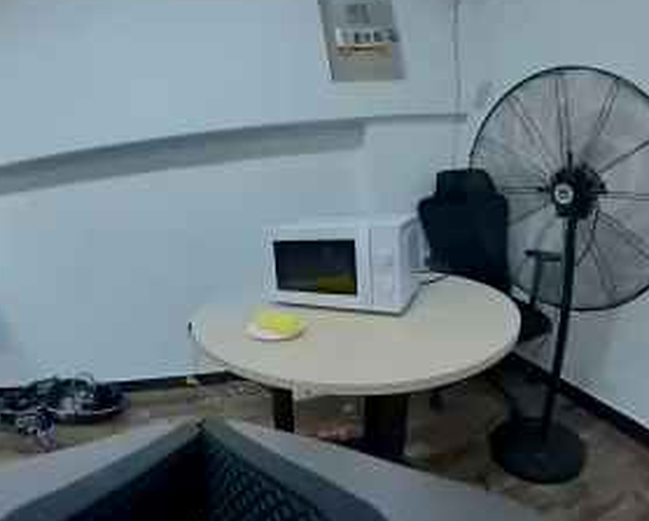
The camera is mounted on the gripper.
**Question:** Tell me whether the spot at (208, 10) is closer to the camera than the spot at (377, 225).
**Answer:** No

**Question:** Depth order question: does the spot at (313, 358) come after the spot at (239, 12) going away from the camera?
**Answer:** No

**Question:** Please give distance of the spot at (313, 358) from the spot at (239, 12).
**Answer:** 5.7 feet

